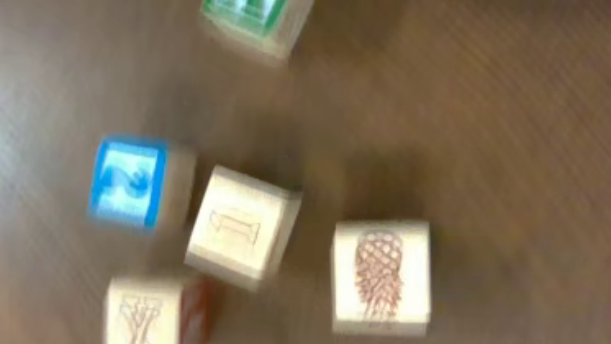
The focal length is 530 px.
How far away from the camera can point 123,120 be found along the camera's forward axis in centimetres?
23.4

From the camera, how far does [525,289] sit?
0.666ft

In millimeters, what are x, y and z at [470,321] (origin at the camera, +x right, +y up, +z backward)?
(60, -56, -205)

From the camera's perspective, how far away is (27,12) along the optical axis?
0.247 metres

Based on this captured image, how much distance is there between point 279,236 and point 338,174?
3.8cm

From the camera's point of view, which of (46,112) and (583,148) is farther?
(46,112)

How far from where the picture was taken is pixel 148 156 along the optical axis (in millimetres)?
199

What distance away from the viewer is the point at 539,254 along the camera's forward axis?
203 millimetres

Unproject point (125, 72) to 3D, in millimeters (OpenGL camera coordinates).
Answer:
(-82, 45, -236)

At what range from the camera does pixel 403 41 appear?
216mm

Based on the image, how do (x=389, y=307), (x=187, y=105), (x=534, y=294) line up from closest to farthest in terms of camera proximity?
(x=389, y=307) → (x=534, y=294) → (x=187, y=105)

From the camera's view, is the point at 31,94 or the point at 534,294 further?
the point at 31,94

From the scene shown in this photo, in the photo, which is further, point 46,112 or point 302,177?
point 46,112

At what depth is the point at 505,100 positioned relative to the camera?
0.684 feet

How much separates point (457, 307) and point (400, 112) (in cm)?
7.7

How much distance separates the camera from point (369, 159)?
21.5cm

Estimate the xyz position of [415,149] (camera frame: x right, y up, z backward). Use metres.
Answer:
(0.041, 0.008, -0.213)

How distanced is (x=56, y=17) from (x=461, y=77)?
18.5 centimetres

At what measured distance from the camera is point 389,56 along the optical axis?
0.216 metres

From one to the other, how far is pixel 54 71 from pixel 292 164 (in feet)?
0.410

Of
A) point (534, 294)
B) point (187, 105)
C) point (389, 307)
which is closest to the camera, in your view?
point (389, 307)

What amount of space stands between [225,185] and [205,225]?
16mm

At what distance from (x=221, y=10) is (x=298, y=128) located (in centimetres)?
5.6
